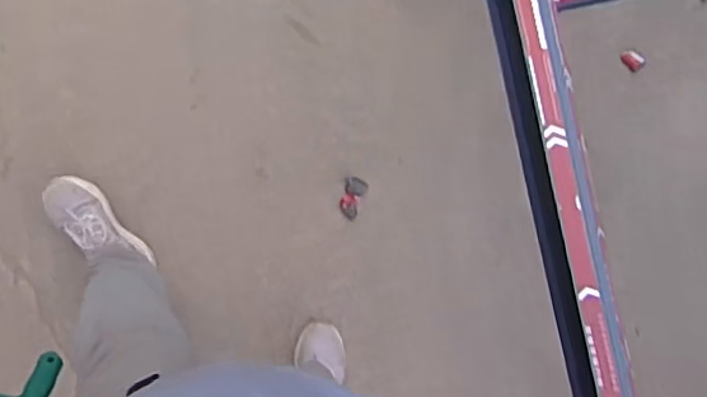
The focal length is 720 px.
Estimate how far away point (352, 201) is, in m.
1.520
